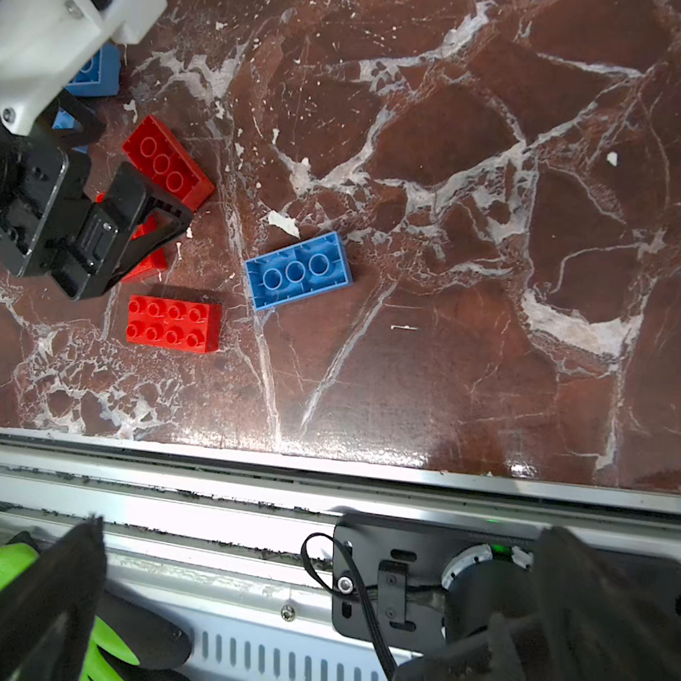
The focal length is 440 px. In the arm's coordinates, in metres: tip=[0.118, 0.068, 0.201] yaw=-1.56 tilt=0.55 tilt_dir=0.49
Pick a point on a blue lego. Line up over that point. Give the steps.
Blue lego: pixel (305, 269)
Spot straight below the gripper: (391, 384)
Offset right in the picture ≈ -0.052 m
Offset up in the picture ≈ 0.070 m
Picture right, in the arm's axes = (cos(yaw), sin(yaw)) = (cos(-1.56), sin(-1.56)) = (0.011, -1.000)
Picture up, in the arm's axes = (-sin(yaw), cos(yaw)) = (1.000, 0.011)
Move = offset right * picture right + offset up * picture up = -0.052 * (0.011, -1.000) + 0.070 * (1.000, 0.011) = (0.069, 0.053) m
New position = tip + move = (0.118, 0.068) + (0.069, 0.053) = (0.187, 0.121) m
Distance to move = sqrt(0.069^2 + 0.053^2) = 0.087 m
Lined up to begin with (within 0.02 m)? 0.087 >= 0.02, so no
